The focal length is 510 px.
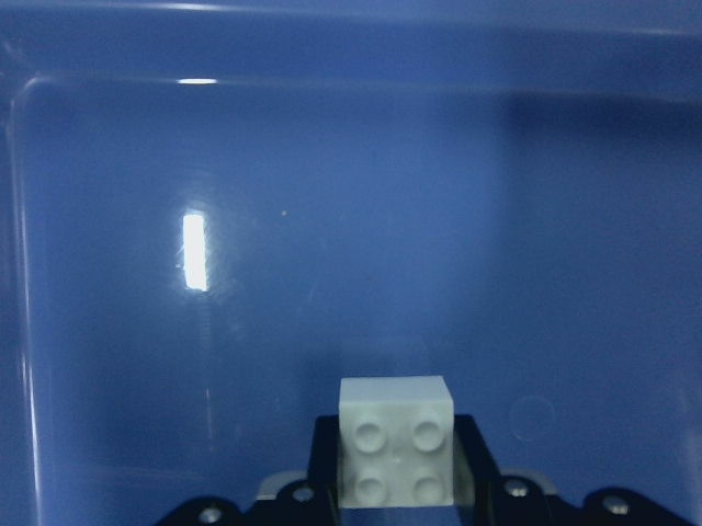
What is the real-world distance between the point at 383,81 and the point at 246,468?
138 mm

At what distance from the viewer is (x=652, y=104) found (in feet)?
0.530

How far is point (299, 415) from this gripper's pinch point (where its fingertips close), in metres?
0.035

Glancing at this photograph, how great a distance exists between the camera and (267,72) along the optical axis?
0.156 m

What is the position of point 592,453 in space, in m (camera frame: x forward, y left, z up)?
(0.177, -0.083, -0.066)

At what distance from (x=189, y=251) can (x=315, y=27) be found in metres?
0.080

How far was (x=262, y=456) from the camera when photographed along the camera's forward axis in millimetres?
177

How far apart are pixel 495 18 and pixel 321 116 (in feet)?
0.191

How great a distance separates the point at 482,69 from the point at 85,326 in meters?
0.151

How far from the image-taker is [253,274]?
6.61 inches

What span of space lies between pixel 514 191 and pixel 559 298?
1.54 inches

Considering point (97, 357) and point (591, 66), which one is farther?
point (97, 357)

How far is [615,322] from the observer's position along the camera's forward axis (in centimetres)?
17.1

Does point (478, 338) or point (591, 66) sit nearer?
point (591, 66)

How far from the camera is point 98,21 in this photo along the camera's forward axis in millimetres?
135

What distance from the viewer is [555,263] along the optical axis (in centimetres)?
16.8

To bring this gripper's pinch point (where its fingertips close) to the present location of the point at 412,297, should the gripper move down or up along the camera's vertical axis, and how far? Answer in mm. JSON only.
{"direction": "up", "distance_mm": 47}

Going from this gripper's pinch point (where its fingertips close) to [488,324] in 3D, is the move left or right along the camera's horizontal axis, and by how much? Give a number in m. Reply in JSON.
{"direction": "right", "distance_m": 0.033}

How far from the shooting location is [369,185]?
0.539 feet

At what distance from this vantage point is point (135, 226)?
165 millimetres

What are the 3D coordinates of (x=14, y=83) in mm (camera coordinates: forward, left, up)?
(156, 104, 56)

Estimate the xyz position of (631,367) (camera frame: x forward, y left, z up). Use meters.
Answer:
(0.173, -0.095, -0.035)

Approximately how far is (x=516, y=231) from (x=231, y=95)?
0.101 m

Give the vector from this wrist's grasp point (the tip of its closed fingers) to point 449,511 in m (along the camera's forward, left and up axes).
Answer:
(0.020, -0.021, -0.030)

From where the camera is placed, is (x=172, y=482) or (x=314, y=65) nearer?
(x=314, y=65)
